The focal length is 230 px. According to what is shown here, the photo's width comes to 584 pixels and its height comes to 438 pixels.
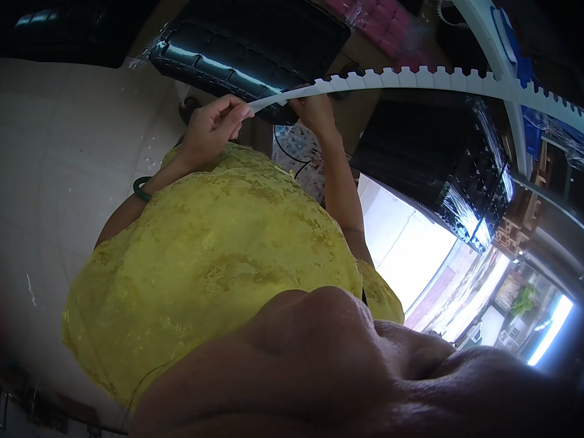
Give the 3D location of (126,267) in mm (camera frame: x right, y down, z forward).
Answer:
(-151, 42, 161)

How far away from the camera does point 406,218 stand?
6.361 feet

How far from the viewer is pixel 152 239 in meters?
0.19

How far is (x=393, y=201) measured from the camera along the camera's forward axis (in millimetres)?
1816

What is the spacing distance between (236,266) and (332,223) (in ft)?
0.47

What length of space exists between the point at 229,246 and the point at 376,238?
191.4 centimetres

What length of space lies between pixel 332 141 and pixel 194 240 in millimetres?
322

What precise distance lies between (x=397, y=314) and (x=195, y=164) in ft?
1.13

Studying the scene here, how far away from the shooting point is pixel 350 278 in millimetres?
254

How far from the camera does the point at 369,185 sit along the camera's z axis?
166.9 cm

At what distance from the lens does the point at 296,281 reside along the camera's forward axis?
217 mm

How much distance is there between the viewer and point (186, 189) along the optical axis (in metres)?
0.23

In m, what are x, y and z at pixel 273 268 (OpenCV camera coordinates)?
(-0.018, 0.049, 0.219)

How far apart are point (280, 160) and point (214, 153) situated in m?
0.91

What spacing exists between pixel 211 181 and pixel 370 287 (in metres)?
0.25

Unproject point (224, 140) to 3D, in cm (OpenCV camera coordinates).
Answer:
(-9.3, -11.1, 29.3)

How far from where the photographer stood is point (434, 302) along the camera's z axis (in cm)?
306.5

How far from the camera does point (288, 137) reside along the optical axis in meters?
1.11
